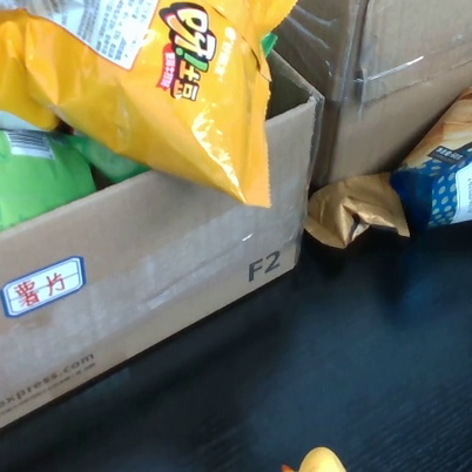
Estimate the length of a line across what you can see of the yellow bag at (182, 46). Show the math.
Real size ≈ 11.5 cm
Opposite edges: (30, 16), (267, 64)
Size in pixels = √((267 - 30)² + (64 - 16)²) = 242 px
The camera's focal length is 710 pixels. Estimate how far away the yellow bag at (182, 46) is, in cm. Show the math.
Distance from the camera = focal length · real size / size in pixels = 710 · 11.5 / 242 = 33.7 cm
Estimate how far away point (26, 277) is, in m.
0.33
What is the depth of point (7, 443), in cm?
40.7
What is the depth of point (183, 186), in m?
0.36
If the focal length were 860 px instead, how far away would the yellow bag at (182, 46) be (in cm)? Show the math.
Distance from the camera = focal length · real size / size in pixels = 860 · 11.5 / 242 = 40.9 cm
